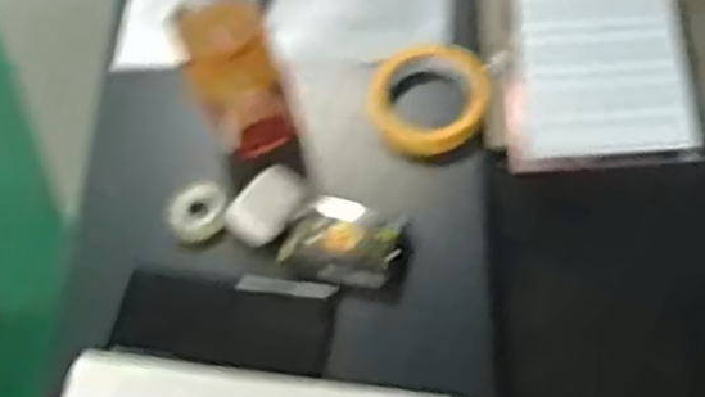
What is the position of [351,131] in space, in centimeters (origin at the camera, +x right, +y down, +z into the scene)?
(0.0, -5.8, 83.5)

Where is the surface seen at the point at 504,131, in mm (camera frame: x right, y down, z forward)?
(126, -56, 785)

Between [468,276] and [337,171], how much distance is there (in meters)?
0.16

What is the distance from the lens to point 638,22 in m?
0.82

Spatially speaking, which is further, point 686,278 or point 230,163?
point 230,163

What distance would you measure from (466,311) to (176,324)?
215mm

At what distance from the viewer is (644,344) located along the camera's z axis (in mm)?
692

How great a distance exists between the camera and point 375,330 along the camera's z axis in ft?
2.40

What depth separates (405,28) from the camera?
0.89 metres

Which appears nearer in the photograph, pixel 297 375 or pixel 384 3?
pixel 297 375

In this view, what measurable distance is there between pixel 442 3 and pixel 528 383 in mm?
374

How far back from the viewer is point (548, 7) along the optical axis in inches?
33.24

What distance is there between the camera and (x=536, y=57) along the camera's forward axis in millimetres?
820

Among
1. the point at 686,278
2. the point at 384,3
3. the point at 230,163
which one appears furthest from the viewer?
the point at 384,3

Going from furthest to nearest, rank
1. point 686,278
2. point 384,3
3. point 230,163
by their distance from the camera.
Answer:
1. point 384,3
2. point 230,163
3. point 686,278

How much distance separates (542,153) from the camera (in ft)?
2.51

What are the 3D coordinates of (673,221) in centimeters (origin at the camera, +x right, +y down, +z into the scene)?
(24.4, 1.8, 70.0)

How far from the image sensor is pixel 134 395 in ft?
2.40

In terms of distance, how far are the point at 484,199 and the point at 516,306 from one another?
0.325 ft

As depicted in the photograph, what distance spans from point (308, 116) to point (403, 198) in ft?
0.39

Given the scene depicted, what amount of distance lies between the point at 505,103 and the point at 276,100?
190 millimetres

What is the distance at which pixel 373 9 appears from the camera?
898mm
